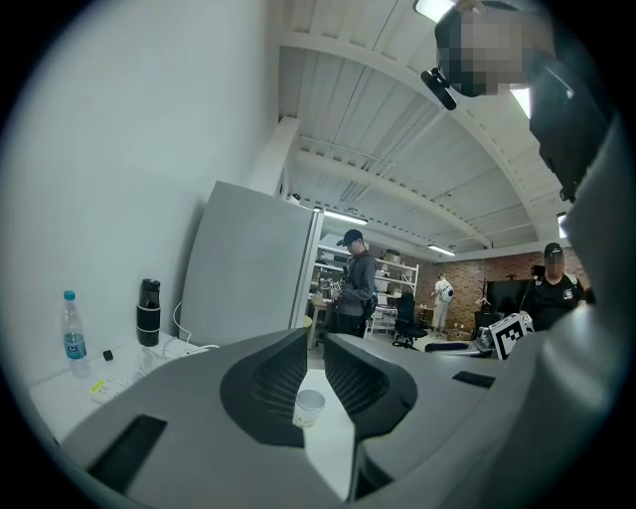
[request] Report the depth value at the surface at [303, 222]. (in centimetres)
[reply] Approximately 72.1 centimetres.
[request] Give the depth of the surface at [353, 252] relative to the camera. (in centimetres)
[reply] Approximately 151.6 centimetres.
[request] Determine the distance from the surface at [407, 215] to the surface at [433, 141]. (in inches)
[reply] Approximately 77.8 inches.
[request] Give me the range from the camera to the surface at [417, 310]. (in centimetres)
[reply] Approximately 438.5 centimetres.
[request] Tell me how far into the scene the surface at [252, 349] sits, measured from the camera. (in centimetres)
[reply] Approximately 7.6 centimetres.
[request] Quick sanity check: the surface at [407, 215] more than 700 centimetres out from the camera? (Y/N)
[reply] N.
